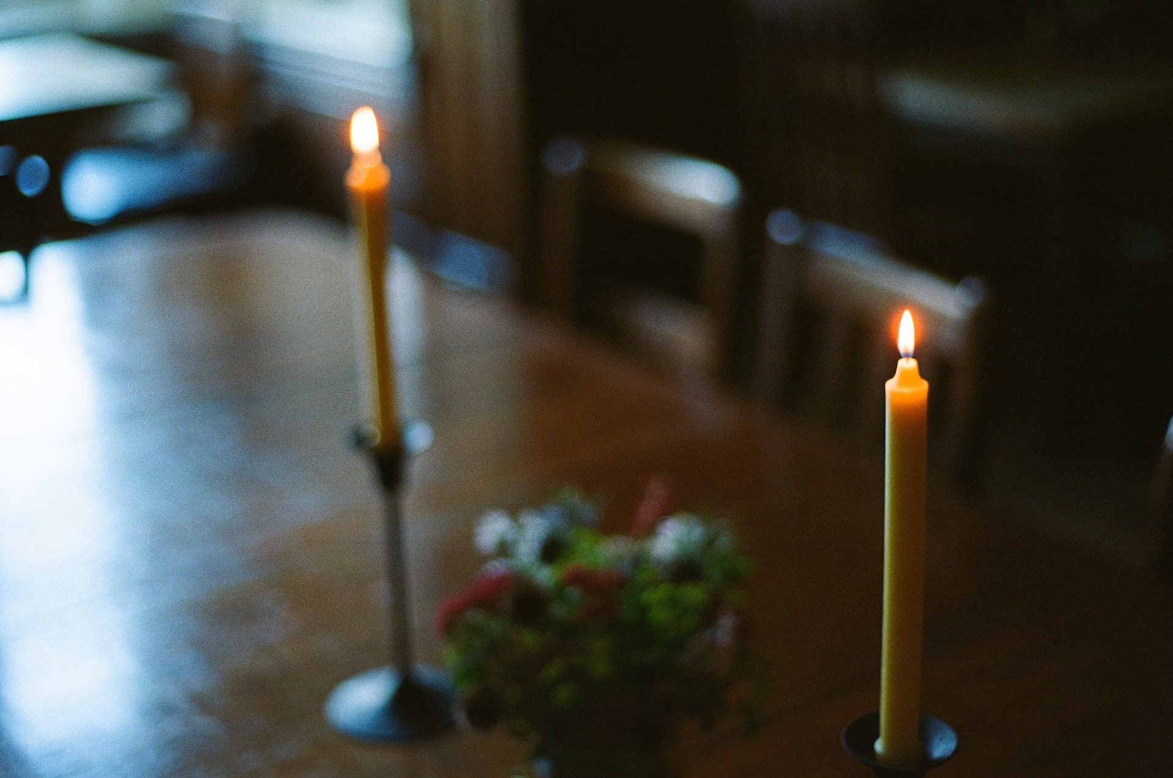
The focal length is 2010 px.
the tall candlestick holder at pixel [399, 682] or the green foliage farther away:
The tall candlestick holder
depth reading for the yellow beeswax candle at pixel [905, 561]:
1.00 m
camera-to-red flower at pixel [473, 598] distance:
1.20 m
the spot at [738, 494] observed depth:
1.81 m
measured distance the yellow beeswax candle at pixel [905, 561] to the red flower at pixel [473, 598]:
0.31 m
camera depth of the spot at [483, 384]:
2.11 m
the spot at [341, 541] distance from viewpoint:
1.74 m
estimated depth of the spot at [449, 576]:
1.66 m
